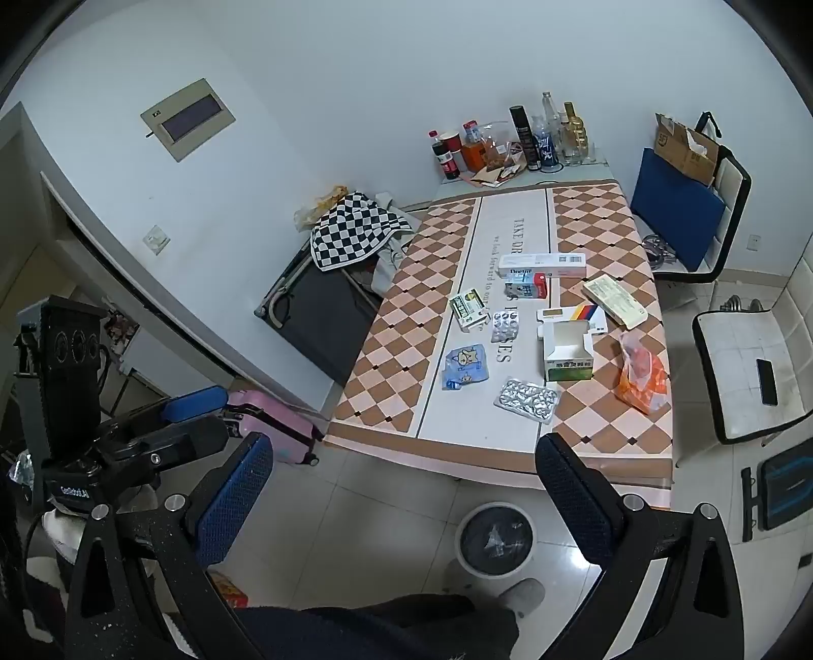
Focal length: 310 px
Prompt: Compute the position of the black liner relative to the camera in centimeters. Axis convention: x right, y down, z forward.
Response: [29.2, 62.1, 83.7]

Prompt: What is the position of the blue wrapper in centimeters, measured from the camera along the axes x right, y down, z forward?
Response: [12.1, 4.2, 61.8]

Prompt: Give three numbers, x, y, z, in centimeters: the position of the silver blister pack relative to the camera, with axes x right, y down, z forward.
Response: [21.2, 9.5, 51.4]

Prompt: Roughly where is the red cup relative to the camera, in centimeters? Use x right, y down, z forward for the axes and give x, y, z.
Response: [19.0, -81.1, 105.7]

